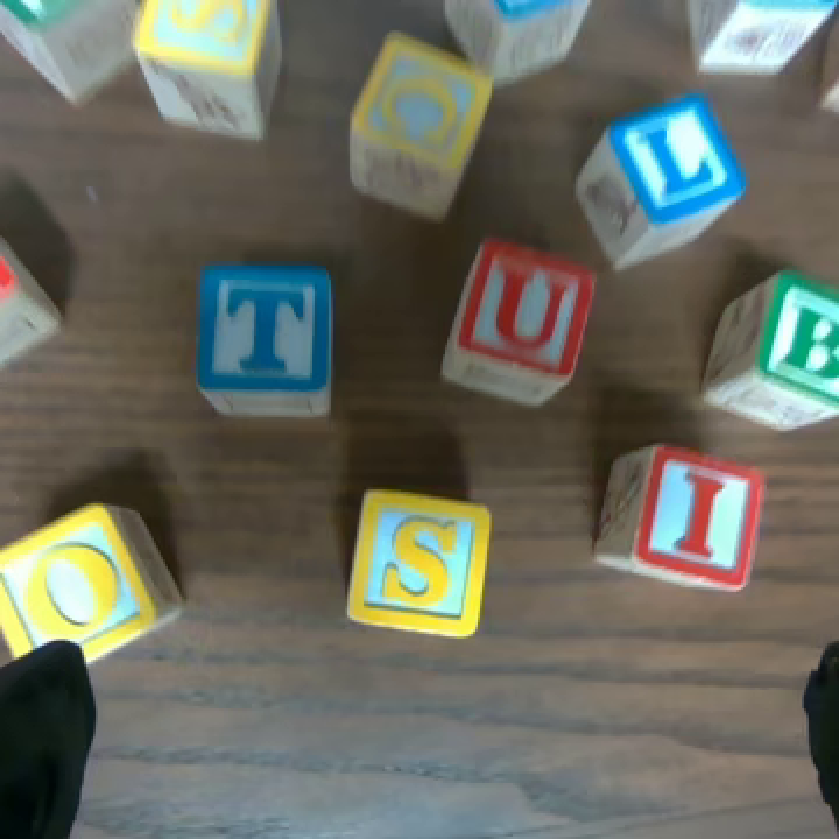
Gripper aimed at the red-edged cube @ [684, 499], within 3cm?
no

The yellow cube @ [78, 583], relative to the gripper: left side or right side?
Hmm, left.

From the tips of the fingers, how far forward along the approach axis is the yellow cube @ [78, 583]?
Roughly 6.0cm.

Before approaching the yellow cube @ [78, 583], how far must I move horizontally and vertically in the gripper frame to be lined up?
Go 7.8cm left and 3.2cm down.

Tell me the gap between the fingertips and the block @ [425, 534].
It's 8.0cm.

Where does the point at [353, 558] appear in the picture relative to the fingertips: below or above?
In the picture, the point at [353, 558] is above the fingertips.

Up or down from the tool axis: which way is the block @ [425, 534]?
Move the gripper down.

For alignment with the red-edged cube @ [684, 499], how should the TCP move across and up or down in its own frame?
The gripper should go 5.9cm right and 2.6cm down.

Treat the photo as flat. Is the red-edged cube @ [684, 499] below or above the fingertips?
In the photo, the red-edged cube @ [684, 499] is above the fingertips.

